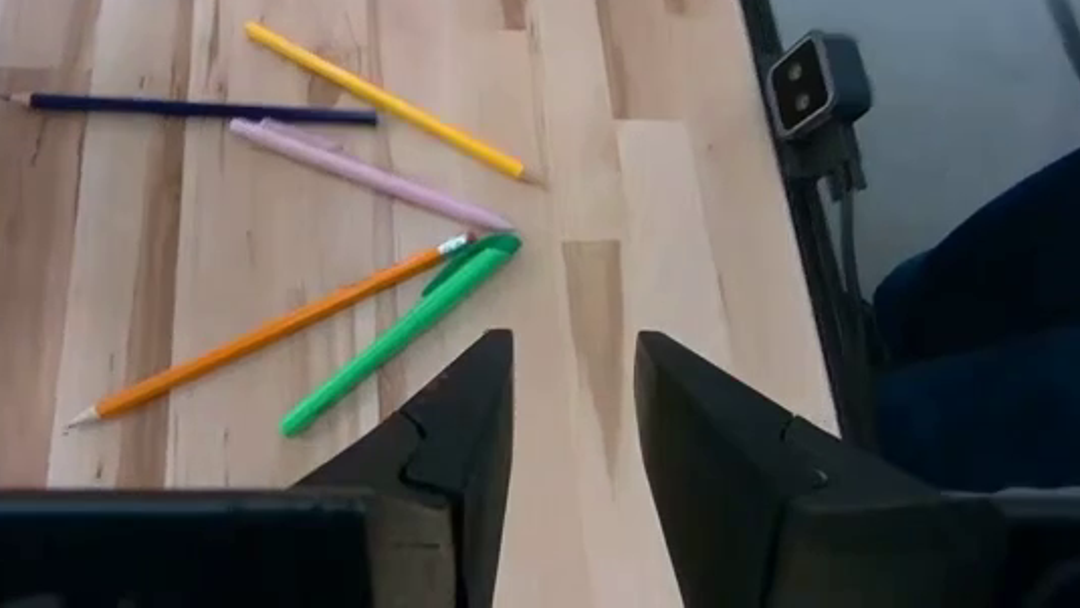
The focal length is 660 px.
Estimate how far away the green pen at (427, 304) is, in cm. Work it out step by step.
Real size ≈ 13.6 cm
Endpoints: (282, 431), (508, 235)
Size in the image = √((508 - 282)² + (431 - 235)²) = 299 px
Depth = focal length × real size / size in the image = 660 × 13.6 / 299 = 30.0 cm
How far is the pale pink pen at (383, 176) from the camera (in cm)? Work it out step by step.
Real size ≈ 14.8 cm
Endpoints: (233, 120), (511, 224)
Size in the image = √((511 - 233)² + (224 - 120)²) = 297 px
Depth = focal length × real size / size in the image = 660 × 14.8 / 297 = 32.9 cm
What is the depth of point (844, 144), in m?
0.345
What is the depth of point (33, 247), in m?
0.292
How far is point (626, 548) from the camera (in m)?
0.303
